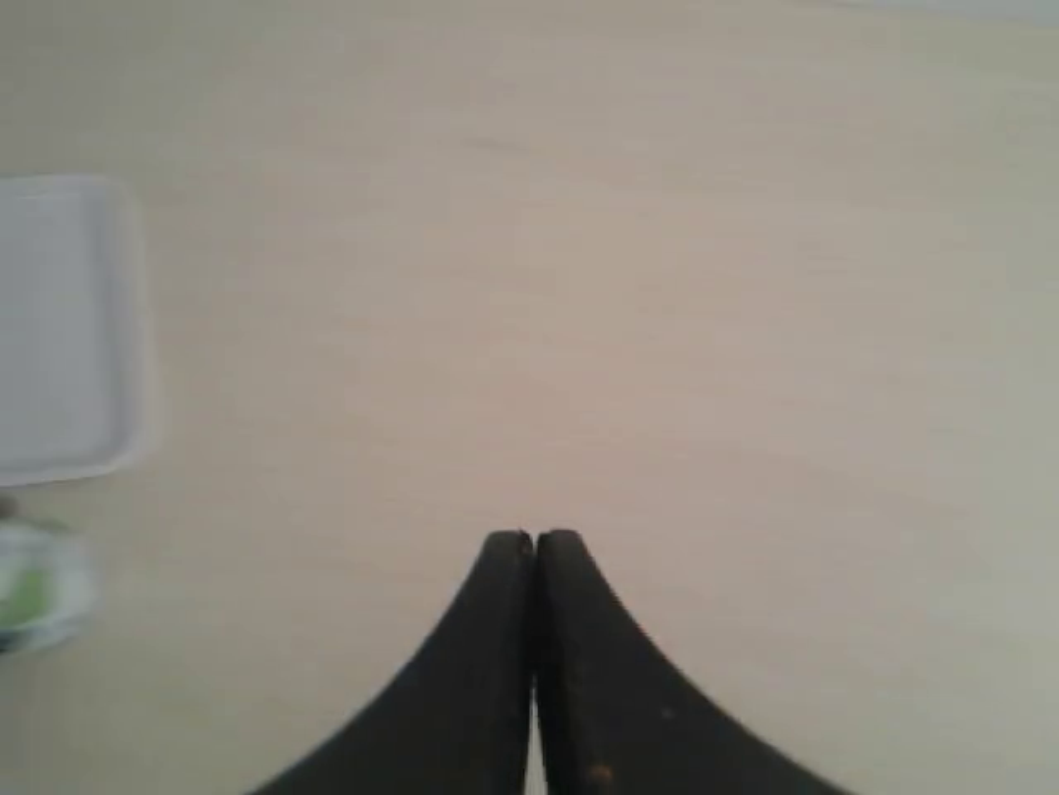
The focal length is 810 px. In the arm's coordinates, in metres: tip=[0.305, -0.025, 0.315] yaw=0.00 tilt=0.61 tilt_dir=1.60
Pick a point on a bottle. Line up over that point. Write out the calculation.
Bottle: at (38, 603)
Spot straight below the gripper: (526, 583)
Gap right in the image ≈ -0.232 m
Gap up in the image ≈ -0.011 m
Image right, in the arm's axes = (cos(yaw), sin(yaw)) = (cos(0.00), sin(0.00)) = (1.000, 0.000)
Image up, in the arm's axes = (-sin(yaw), cos(yaw)) = (0.000, 1.000)
Move = gap right × image right + gap up × image up = -0.232 × (1.000, 0.000) + (-0.011) × (0.000, 1.000) = (-0.232, -0.011) m
Target = tip + move = (0.305, -0.025) + (-0.232, -0.011) = (0.073, -0.036) m
Distance to move = √((-0.232)² + (-0.011)²) = 0.232 m
Lined up already (within 0.02 m)? 0.232 ≥ 0.02, so no
